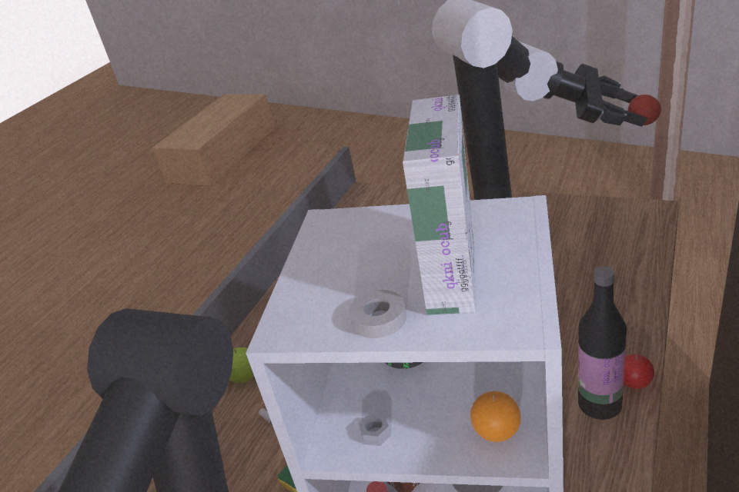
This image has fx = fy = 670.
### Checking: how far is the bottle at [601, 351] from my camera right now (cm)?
109.7 cm

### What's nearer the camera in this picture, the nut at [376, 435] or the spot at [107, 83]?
the nut at [376, 435]

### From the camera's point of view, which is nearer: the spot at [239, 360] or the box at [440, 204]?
the box at [440, 204]

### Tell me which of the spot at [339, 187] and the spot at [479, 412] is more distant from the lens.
the spot at [339, 187]

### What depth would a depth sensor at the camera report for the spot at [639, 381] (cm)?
119.8 cm

